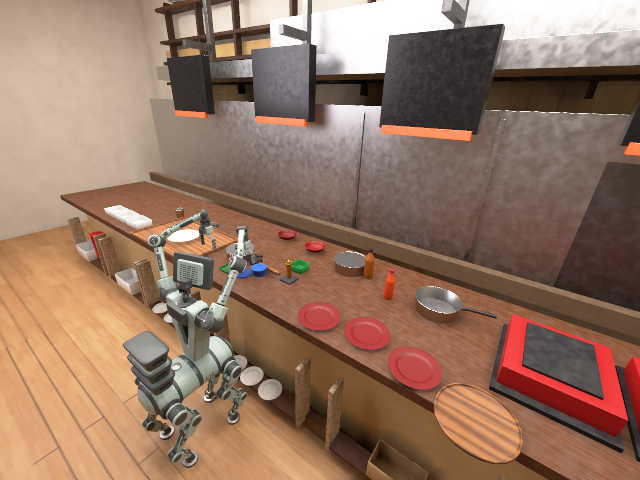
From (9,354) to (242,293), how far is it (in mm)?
2403

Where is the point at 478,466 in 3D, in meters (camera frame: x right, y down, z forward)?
(0.808, 1.154, 1.490)

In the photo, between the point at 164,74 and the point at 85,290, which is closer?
the point at 85,290

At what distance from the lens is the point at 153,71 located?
560.0 cm

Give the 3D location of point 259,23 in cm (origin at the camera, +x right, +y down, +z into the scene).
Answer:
(-79.9, -286.0, 386.2)

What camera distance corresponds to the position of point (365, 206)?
2.78 meters

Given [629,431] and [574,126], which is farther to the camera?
[574,126]

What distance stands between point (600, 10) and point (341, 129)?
5.879ft

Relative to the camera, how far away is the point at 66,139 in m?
4.91

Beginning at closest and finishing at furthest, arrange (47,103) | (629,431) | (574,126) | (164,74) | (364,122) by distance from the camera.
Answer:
(629,431), (574,126), (364,122), (164,74), (47,103)

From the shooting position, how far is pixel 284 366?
7.471 ft

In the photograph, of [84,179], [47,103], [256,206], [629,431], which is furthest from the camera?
[84,179]

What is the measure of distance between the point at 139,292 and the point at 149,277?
439mm

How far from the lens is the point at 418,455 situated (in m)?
1.72

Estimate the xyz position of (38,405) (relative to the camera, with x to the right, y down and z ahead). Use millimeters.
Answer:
(-2096, 1233, 2177)

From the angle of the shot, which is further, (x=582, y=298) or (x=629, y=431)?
(x=582, y=298)

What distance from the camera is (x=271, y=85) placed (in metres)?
2.76

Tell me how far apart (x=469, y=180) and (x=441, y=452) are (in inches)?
69.63

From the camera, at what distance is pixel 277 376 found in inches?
94.12

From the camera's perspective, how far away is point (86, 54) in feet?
15.81

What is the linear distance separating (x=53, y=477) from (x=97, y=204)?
2.78 meters

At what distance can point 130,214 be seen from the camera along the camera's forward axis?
127.46 inches

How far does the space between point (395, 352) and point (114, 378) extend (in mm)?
2330
